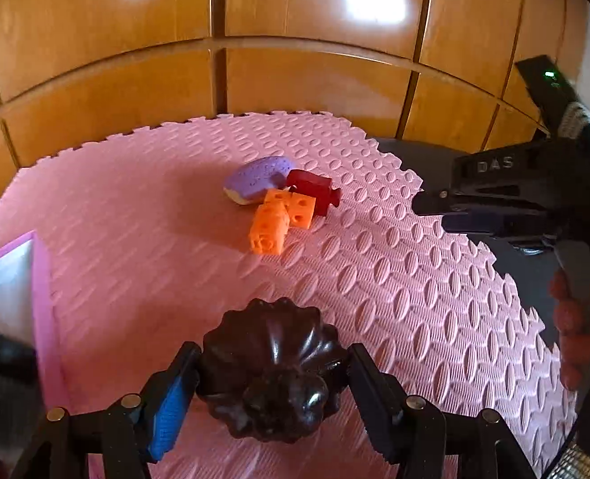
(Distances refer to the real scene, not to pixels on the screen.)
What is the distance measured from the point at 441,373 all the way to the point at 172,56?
1.598 feet

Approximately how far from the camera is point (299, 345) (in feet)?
0.320

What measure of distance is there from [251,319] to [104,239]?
6.68 inches

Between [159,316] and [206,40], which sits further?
[206,40]

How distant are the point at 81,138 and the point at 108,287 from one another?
1.122 feet

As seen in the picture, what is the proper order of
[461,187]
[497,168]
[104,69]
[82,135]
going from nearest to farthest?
[497,168]
[461,187]
[104,69]
[82,135]

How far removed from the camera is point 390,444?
5.9 cm

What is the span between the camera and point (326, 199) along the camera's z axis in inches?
8.98

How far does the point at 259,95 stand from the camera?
419 mm

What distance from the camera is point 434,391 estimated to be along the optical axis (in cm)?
13.5

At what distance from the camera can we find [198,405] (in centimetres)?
11.6

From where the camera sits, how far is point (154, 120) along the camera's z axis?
0.374 meters

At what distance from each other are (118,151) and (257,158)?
0.640 feet

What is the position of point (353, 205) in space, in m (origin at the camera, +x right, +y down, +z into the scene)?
(0.056, -0.033, 0.260)

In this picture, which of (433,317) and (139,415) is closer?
(139,415)

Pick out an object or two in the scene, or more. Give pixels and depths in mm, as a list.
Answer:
- pink foam mat [387, 275]: 201 mm
- purple donut toy [258, 179]: 228 mm
- dark brown fluted cake toy [269, 369]: 89 mm
- red block [313, 185]: 222 mm
- pink box [39, 284]: 124 mm

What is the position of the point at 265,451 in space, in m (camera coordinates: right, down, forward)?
(-0.012, 0.102, 0.104)

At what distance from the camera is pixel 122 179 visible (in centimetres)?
25.7
